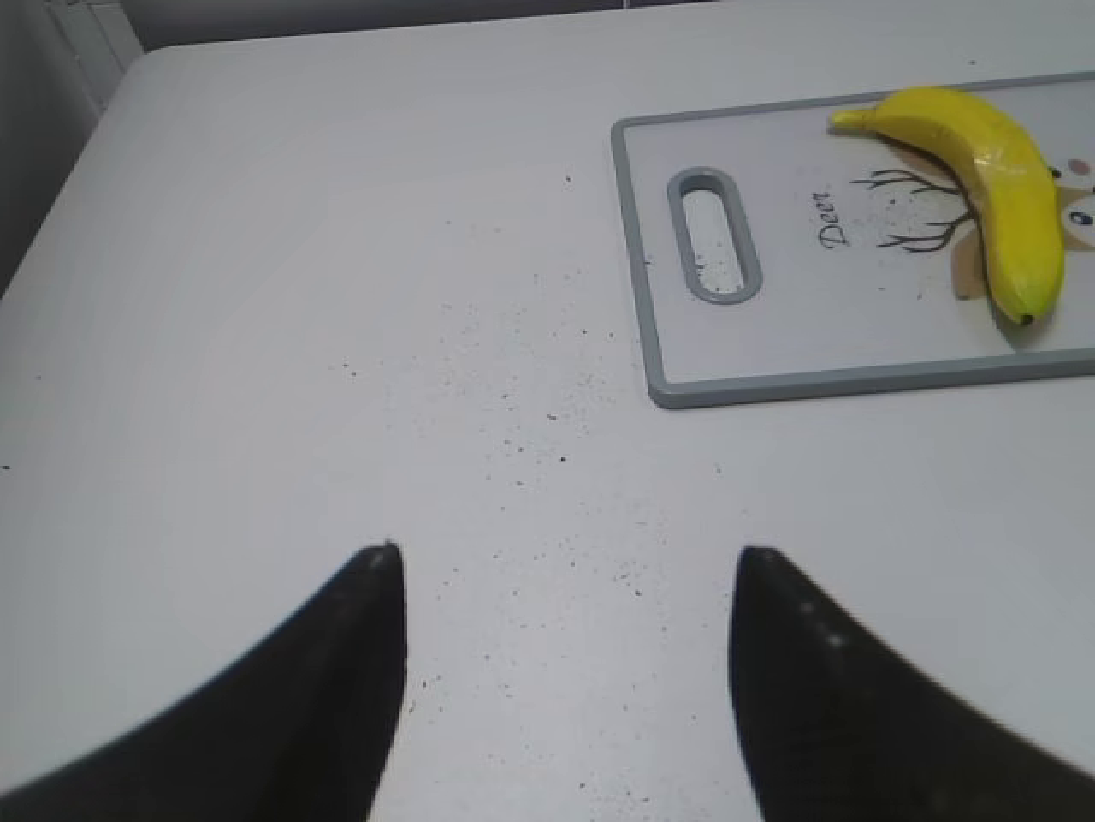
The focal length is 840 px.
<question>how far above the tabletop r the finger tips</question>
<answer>219 mm.</answer>
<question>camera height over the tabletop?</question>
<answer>334 mm.</answer>
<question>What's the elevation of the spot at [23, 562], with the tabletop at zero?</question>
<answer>0 mm.</answer>
